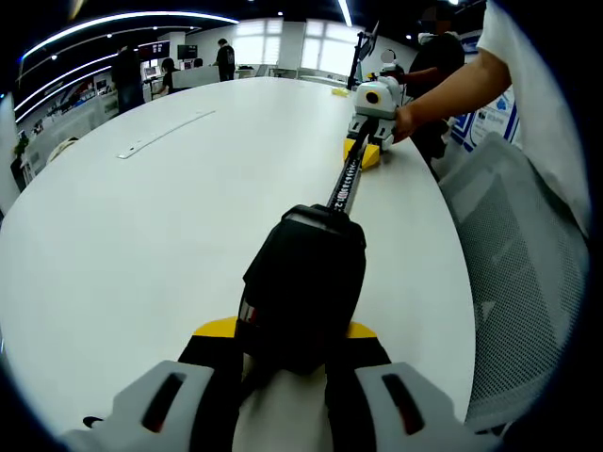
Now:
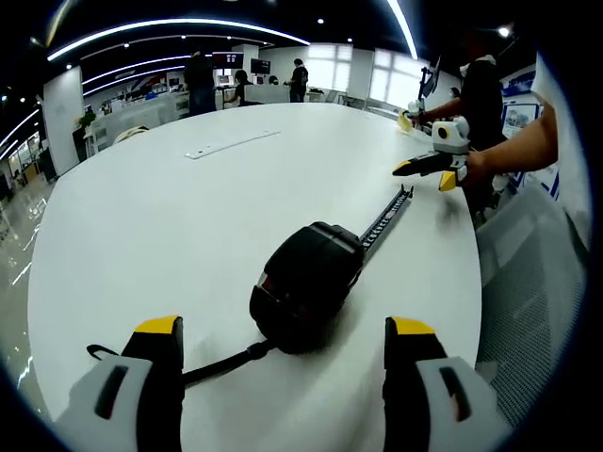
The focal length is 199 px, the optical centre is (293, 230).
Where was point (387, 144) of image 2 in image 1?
[328, 109]
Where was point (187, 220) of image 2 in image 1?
[129, 233]
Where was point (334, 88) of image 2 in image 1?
[264, 63]
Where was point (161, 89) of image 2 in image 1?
[89, 95]
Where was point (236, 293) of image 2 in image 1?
[207, 310]
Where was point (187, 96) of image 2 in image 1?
[115, 96]
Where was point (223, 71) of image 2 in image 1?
[150, 62]
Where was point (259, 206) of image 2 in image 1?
[206, 196]
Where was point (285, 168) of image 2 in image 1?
[226, 147]
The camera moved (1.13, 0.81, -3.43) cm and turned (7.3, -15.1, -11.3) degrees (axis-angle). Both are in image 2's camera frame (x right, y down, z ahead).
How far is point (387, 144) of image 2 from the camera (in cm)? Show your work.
Match in image 1: (328, 109)
Lens distortion: too large to triangulate
Depth by eye ≈ 63.5 cm
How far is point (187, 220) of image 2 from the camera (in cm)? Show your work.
Match in image 1: (129, 233)
Lens distortion: too large to triangulate
Depth by eye ≈ 22.9 cm
